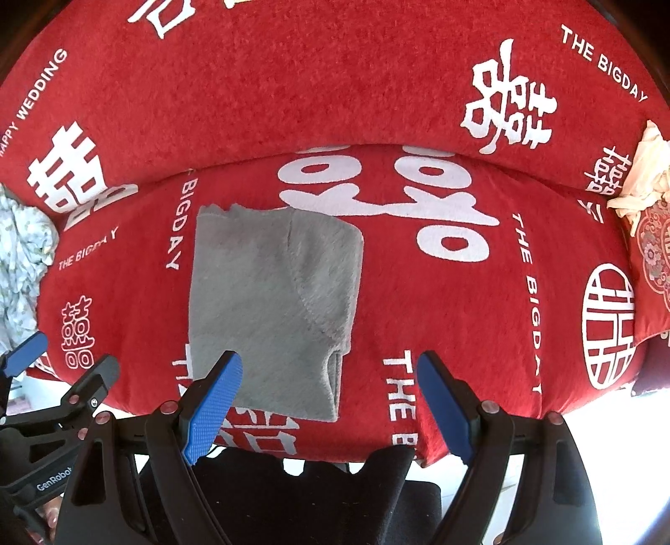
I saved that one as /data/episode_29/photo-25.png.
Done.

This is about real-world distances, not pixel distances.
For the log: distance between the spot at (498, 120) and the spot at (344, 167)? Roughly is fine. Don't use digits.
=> Eleven inches.
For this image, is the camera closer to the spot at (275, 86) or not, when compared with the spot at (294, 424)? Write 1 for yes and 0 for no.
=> 1
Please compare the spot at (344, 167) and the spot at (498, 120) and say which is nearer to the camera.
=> The spot at (498, 120).
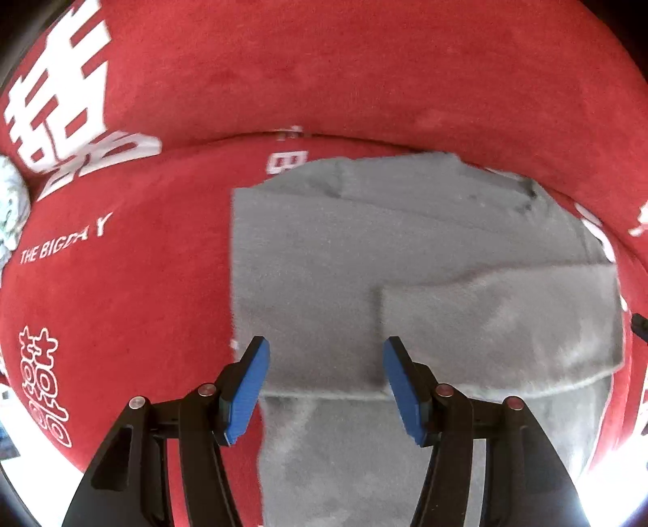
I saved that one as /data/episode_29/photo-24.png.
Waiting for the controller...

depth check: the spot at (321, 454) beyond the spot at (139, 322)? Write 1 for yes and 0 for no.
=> 0
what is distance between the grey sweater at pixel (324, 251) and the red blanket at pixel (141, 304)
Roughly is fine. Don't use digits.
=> Seven inches.
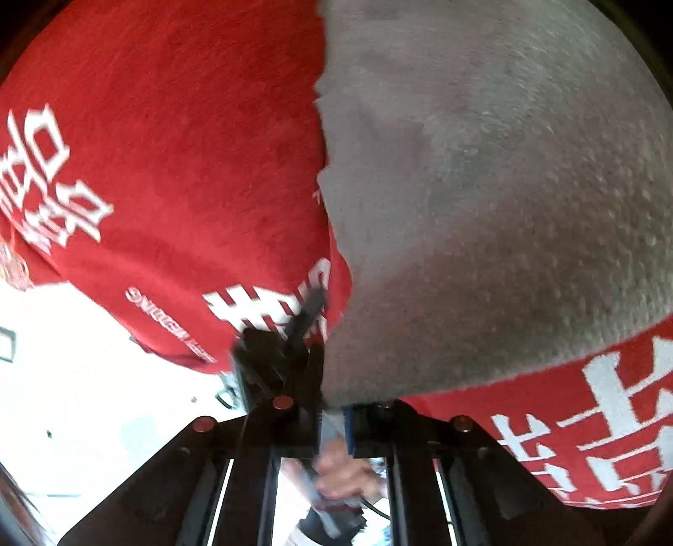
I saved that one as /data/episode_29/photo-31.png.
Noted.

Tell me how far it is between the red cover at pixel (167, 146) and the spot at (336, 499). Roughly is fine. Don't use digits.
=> Fourteen inches.
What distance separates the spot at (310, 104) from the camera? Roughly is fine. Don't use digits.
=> Nine inches.
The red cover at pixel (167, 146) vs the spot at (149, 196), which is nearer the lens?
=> The red cover at pixel (167, 146).
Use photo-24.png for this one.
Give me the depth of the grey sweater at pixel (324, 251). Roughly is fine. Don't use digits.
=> Seven inches.
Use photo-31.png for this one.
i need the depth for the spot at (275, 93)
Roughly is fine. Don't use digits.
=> Eight inches.
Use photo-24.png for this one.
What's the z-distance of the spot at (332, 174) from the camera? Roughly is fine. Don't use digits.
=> Nine inches.
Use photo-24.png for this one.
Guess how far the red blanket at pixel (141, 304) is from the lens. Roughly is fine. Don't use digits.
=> Seven inches.
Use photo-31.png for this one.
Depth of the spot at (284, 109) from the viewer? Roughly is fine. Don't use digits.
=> Nine inches.
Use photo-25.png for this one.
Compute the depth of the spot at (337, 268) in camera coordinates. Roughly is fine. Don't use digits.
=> Thirteen inches.
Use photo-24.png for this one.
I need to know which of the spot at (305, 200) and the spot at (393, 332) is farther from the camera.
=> The spot at (305, 200).
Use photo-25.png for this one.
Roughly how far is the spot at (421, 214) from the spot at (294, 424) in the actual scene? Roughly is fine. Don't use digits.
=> Fifteen inches.
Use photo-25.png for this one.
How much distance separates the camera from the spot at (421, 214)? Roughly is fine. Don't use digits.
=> Sixteen inches.
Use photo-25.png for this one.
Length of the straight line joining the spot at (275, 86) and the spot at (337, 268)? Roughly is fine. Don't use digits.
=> Eleven inches.
